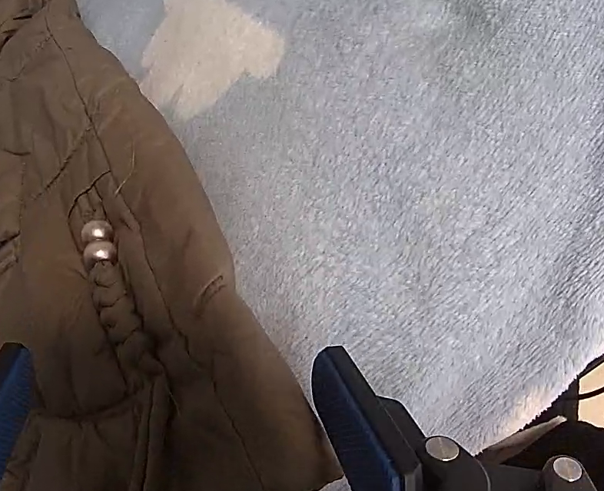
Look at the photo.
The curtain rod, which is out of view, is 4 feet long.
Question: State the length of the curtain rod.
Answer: The curtain rod is 4 feet long.

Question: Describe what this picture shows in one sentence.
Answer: A brown garment with a braided cord and two shiny beads lies on a fluffy light blue blanket, with the gripper's blue-padded jaws at the bottom edge.

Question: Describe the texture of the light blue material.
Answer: It looks soft and fluffy, with a short plush pile.

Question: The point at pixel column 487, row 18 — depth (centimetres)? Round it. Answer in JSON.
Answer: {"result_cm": 15}

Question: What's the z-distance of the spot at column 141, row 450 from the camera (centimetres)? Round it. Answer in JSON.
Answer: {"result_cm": 12}

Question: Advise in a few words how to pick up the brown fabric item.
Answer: Pinch a fold and lift gently.

